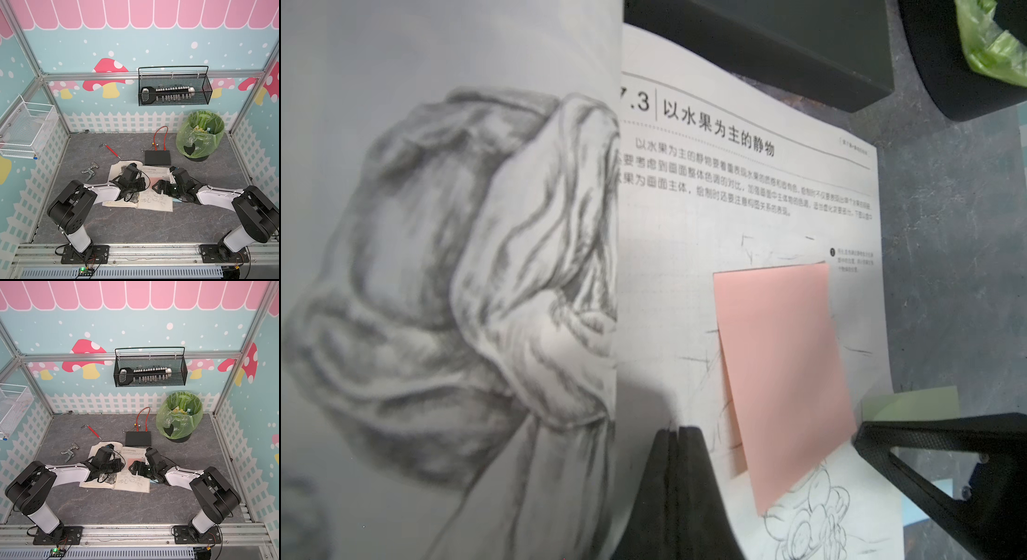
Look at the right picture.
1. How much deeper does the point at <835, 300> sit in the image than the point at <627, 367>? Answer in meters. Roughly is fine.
0.06
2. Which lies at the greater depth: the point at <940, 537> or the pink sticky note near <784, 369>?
point at <940, 537>
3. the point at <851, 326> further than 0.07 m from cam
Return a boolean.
True
